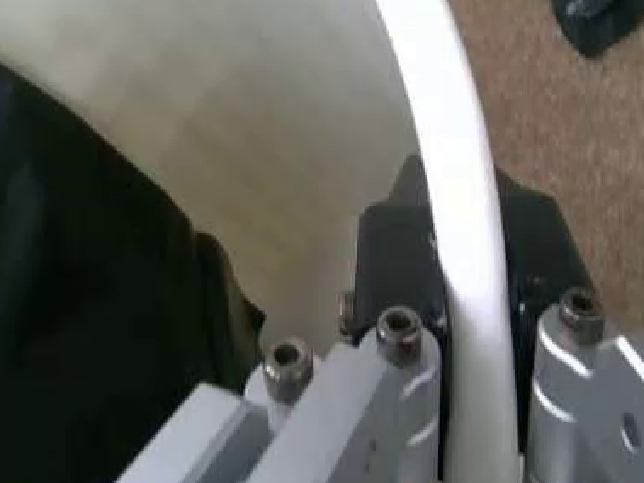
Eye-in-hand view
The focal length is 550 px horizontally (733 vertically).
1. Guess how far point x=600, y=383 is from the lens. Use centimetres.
Around 7.9 cm.
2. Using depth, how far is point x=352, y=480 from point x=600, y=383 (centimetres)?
approx 3.9 cm
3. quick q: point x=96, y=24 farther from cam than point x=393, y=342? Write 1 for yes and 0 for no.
1
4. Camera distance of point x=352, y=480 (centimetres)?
7.1 cm from the camera.
